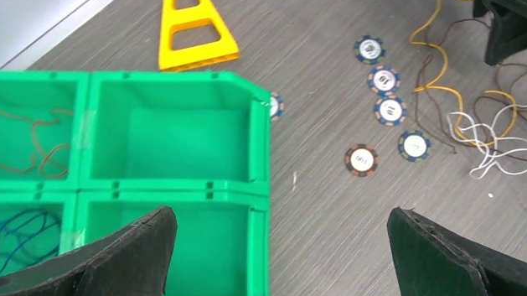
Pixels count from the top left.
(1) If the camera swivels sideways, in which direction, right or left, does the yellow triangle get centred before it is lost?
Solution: Left.
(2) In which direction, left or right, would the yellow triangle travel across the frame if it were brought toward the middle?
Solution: Right.
